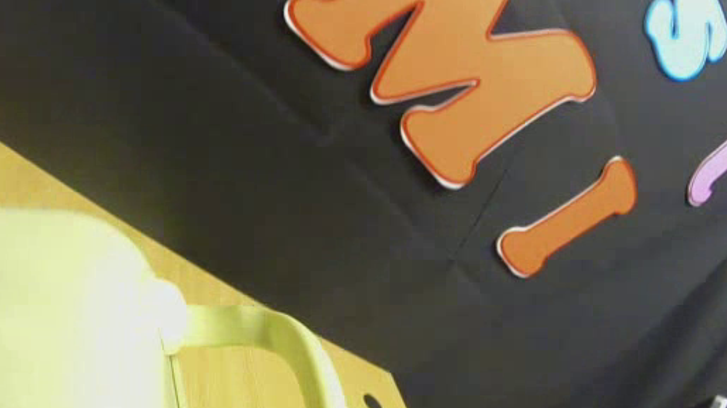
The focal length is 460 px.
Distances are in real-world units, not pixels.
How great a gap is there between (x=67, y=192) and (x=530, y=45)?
74.6cm

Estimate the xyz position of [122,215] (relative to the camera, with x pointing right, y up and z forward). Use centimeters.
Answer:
(-37.8, -1.1, 63.9)

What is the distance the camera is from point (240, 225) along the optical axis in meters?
0.69

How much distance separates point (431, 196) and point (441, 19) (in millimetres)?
311

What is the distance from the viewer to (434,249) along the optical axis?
0.77m

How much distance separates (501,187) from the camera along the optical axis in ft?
2.33

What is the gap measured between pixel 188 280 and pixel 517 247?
1.902ft

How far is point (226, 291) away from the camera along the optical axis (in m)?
0.76

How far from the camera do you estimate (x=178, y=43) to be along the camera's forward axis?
0.50m

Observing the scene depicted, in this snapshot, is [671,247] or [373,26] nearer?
[373,26]

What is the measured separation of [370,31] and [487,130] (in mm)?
240

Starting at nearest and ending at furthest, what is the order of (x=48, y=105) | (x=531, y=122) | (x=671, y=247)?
1. (x=48, y=105)
2. (x=531, y=122)
3. (x=671, y=247)

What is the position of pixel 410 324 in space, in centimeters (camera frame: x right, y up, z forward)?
(9.8, -27.5, 88.8)

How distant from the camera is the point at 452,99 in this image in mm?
614

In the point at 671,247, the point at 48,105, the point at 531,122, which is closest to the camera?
the point at 48,105

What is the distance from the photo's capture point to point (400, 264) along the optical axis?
0.80 metres

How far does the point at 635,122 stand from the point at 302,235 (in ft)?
2.04

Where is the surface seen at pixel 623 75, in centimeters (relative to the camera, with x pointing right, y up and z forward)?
(42.2, 24.8, 62.3)

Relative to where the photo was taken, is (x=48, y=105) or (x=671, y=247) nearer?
(x=48, y=105)

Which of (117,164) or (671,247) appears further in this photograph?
(671,247)

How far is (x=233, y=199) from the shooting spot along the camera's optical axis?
0.66 m

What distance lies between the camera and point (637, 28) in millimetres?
579

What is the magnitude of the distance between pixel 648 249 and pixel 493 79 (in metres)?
0.59
